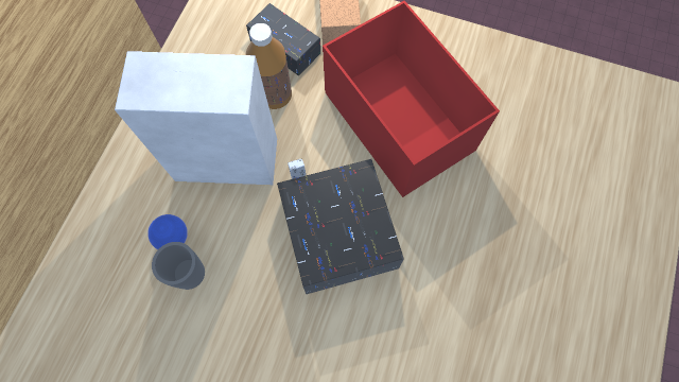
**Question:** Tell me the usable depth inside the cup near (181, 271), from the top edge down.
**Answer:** About 3 inches.

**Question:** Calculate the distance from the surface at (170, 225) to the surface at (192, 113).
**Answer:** About 8 inches.

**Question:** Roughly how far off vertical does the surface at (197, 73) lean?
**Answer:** About 90 degrees.

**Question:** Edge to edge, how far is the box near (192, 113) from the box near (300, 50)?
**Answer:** About 5 inches.

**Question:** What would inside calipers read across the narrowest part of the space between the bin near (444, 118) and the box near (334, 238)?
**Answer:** About 1 inch.

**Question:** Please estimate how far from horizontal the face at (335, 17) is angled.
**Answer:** About 0 degrees.

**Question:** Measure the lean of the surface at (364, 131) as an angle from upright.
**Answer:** About 0 degrees.

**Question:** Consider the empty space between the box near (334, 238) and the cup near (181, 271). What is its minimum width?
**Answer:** About 5 inches.

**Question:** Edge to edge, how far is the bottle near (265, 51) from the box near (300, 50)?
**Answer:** About 1 inch.

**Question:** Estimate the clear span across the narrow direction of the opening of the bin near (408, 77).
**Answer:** About 6 inches.

